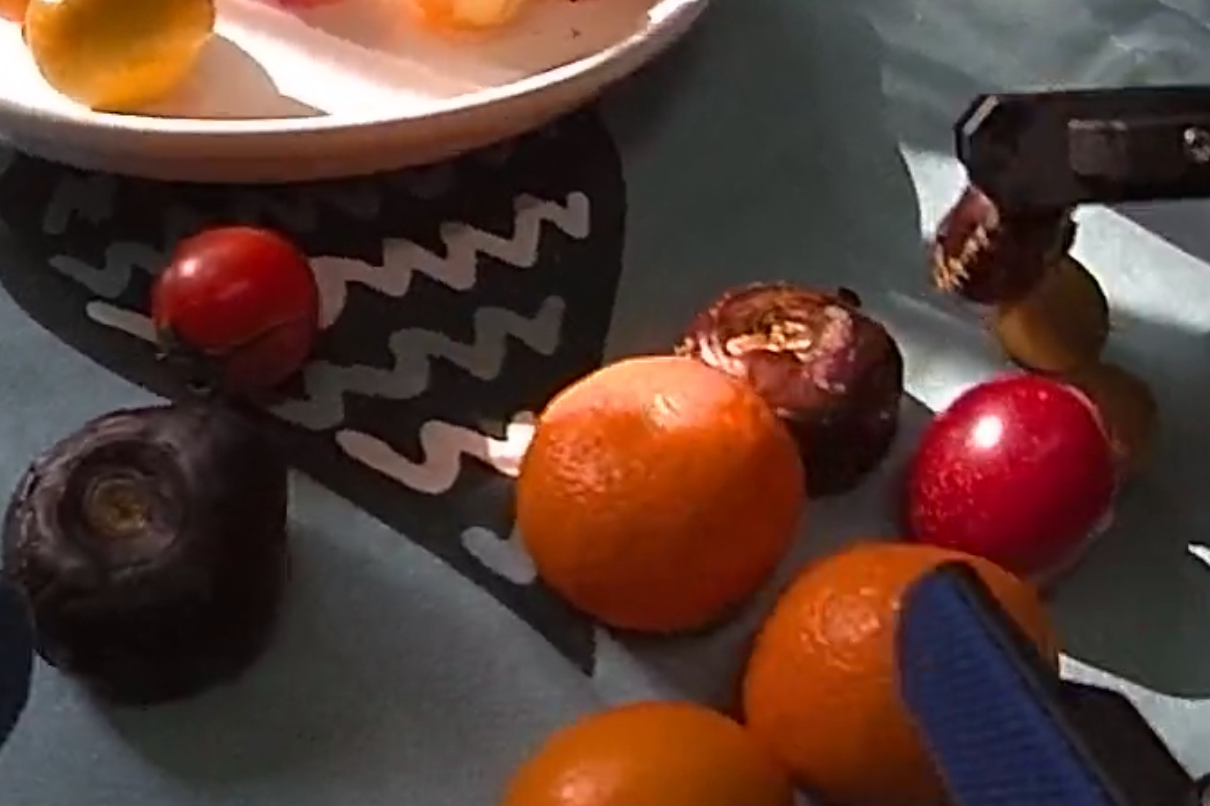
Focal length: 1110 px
If you packed items into a bag while scanning the picture left to right, would the red tomato at pixel [235, 296] go in after the small red fruit at pixel [1016, 467]?
no

Ignoring the half of the frame that the small red fruit at pixel [1016, 467] is missing from, which half remains to look at, left or right?
right

After a horizontal flip of this frame, like a selfie preview, where would the red tomato at pixel [235, 296] appear: left or right?
right

Cropping in from just one edge, from which edge, top or bottom, would the red tomato at pixel [235, 296] survive longer than the small red fruit at pixel [1016, 467]?
bottom

